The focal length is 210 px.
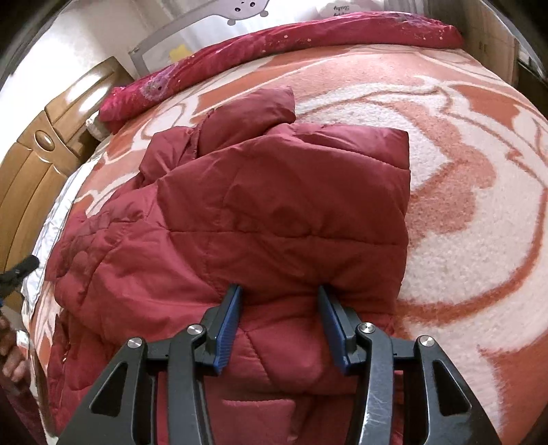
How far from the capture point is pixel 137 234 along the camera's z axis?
0.460 feet

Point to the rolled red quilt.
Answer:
[308, 38]

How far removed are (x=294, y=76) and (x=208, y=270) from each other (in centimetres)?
45.1

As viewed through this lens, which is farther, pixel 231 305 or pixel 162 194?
pixel 162 194

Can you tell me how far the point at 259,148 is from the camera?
123mm

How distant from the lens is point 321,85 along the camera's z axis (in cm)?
31.0

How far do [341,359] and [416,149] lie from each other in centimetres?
22.4

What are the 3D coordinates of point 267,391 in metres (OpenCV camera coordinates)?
(-0.006, 0.083, 0.089)

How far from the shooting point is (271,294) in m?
0.12

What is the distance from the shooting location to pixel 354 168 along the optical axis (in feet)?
0.33

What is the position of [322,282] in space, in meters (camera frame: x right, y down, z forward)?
(0.024, 0.026, 0.111)

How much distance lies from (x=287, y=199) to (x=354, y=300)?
0.07 meters

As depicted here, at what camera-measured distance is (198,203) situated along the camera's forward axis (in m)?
0.14

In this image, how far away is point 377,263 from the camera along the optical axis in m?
0.10

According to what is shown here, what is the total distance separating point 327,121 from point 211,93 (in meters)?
0.42

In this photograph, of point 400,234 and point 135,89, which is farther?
point 135,89

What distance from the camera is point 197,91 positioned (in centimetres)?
55.7

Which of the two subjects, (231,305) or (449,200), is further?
(449,200)
